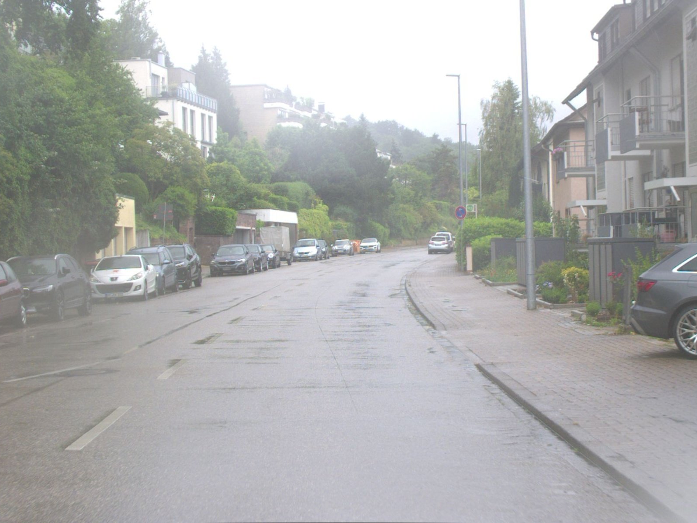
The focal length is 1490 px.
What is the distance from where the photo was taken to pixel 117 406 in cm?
1502

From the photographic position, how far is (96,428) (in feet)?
43.8

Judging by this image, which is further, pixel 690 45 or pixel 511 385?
pixel 690 45

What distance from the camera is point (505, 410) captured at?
601 inches

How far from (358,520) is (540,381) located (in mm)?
9036

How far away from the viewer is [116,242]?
5888 cm

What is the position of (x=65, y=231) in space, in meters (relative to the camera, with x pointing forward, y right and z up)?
(50.07, -9.50, 1.00)

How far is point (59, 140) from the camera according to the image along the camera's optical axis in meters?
48.5

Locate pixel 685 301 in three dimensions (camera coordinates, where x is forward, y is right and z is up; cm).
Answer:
(1731, 389, -46)

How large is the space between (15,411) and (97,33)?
59.4 metres

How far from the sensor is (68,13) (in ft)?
238

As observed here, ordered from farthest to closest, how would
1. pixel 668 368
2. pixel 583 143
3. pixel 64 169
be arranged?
pixel 583 143 > pixel 64 169 > pixel 668 368

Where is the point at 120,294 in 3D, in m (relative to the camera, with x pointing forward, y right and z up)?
(43.71, -6.71, -0.96)

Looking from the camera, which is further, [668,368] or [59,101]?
[59,101]

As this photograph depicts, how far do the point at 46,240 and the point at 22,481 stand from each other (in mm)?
38495

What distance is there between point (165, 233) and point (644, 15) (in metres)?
34.1

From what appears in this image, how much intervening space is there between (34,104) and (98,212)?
44.5 feet

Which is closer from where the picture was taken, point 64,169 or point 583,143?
point 64,169

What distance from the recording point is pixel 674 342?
1738cm

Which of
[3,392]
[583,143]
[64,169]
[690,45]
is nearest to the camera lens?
[3,392]

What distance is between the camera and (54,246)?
48.9 m

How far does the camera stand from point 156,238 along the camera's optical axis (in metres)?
74.9

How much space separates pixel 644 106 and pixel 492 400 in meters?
32.5
